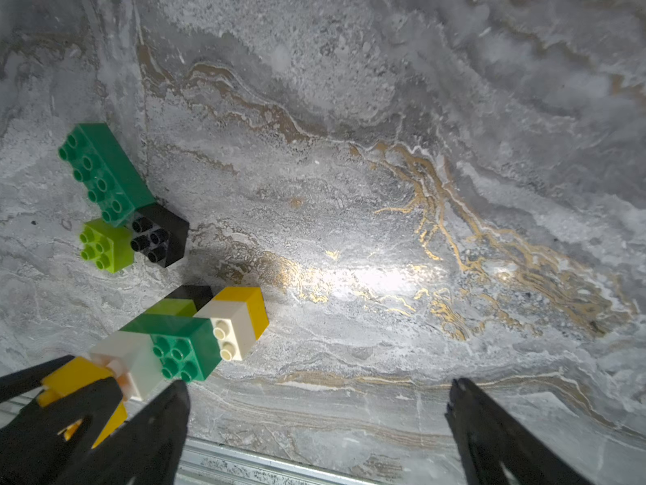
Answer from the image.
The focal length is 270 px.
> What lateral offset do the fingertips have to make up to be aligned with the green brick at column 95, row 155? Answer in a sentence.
That's 16.2 cm to the left.
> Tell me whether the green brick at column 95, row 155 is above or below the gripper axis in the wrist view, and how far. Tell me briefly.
5.1 cm up in the tool frame.
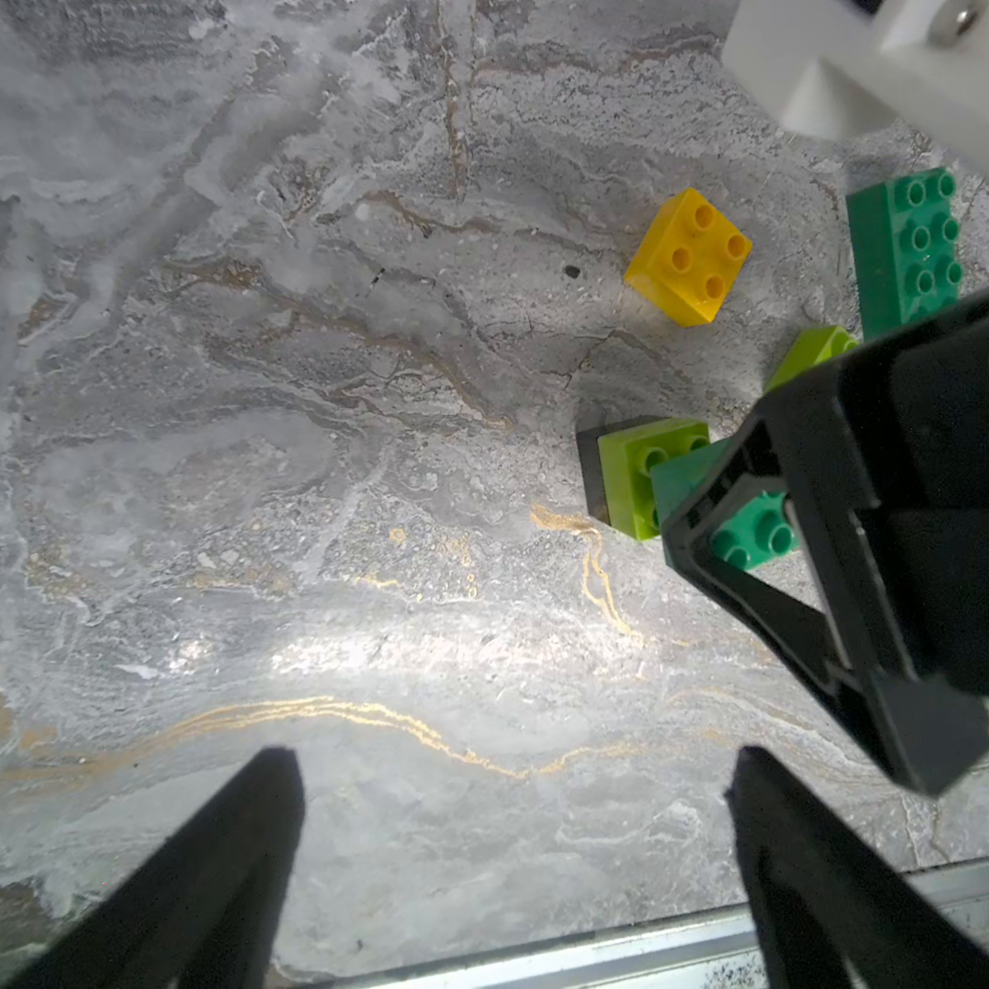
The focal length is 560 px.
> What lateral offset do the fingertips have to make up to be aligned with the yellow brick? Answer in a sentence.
That's 5.9 cm to the right.
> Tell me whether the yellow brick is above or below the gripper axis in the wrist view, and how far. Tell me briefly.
6.4 cm up in the tool frame.
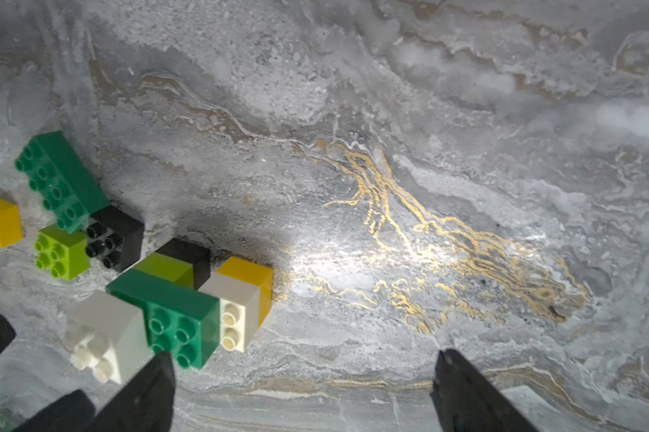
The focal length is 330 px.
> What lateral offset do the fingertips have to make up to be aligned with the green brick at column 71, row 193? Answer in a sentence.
That's 17.1 cm to the left.
